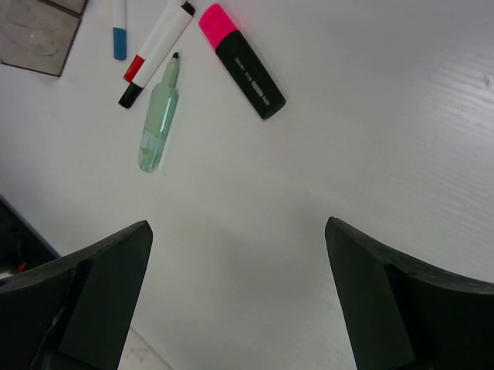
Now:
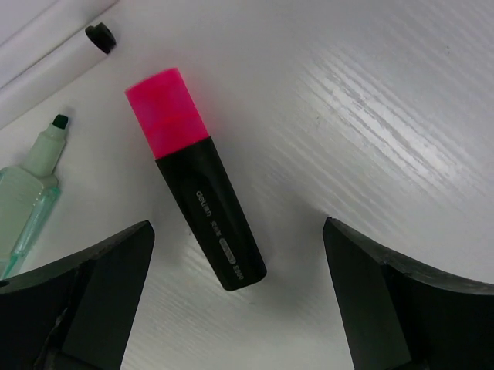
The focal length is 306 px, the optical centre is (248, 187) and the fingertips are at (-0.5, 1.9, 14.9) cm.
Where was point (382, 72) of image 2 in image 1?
out of view
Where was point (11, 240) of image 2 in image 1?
[158, 123]
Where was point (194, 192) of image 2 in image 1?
[234, 59]
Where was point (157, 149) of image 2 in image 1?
[214, 44]
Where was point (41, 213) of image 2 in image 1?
[170, 107]
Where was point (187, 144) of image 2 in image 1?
[226, 35]
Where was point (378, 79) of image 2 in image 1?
out of view
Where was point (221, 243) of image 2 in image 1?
[253, 84]
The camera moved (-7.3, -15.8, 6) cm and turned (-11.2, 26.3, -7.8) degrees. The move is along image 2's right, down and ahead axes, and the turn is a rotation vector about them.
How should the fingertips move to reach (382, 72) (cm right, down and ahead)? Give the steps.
In image 1: out of view, so can't triangulate
Estimated depth ~ 13.5 cm
Right of the camera = (x - centre x) * depth / focal length = (382 - 248) * 13.5 / 306 = 5.9 cm
Down from the camera = (y - centre y) * depth / focal length = (72 - 187) * 13.5 / 306 = -5.1 cm
From the fingertips = (right, down, depth) - fingertips = (5.9, -5.1, 13.5) - (-0.5, 1.9, 14.9) = (6.4, -7.0, -1.4) cm
Between the fingers? no
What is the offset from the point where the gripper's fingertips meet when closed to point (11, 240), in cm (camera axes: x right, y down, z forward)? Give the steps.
In image 1: (158, 123)
Lens distortion: small
With the camera's turn undone = (158, 123) rotated by (11.2, -26.3, 7.8) degrees = (-31, -5)
Shift in y = -5 - 240 = -245 px
Pixels from centre = -5 - 187 = -192 px
Depth = (focal length * move down - pixels from centre * move ahead) / shift = (306 * (-15.8) - (-192) * 6) / (-245) = (-4834.8 - (-1152)) / (-245) = -3682.8 / (-245) = 15.0 cm
Right of the camera ~ -11.8 cm
Down from the camera ~ 2.6 cm
From the fingertips = (right, down, depth) - fingertips = (-11.8, 2.6, 15.0) - (-0.5, 1.9, 14.9) = (-11.3, 0.7, 0.1) cm
Between the fingers? no
